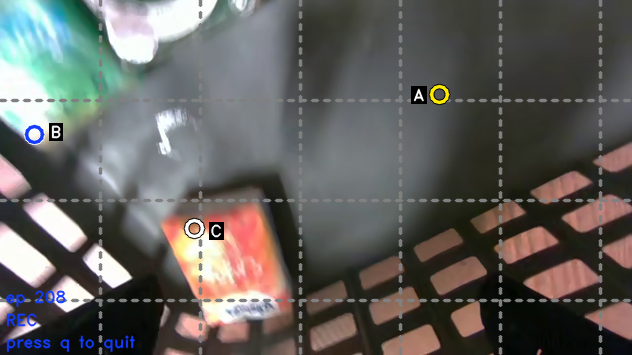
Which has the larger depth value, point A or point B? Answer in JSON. {"value": "point A"}
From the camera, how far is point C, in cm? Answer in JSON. {"value_cm": 16.0}
